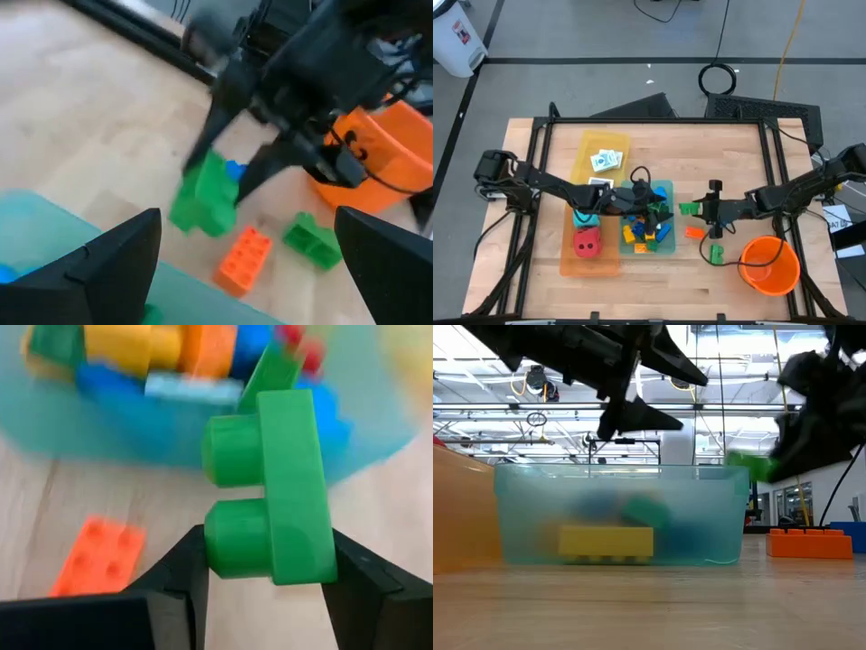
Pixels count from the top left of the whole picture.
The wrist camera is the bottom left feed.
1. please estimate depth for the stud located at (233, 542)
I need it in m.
about 0.086 meters
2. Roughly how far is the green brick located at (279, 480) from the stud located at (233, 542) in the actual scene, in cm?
about 2.3 centimeters
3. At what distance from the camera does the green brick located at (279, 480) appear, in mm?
about 86 millimeters
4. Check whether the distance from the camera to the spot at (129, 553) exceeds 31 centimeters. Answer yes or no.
no
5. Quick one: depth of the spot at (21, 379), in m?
about 0.198 meters
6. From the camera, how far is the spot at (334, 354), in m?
about 0.265 meters
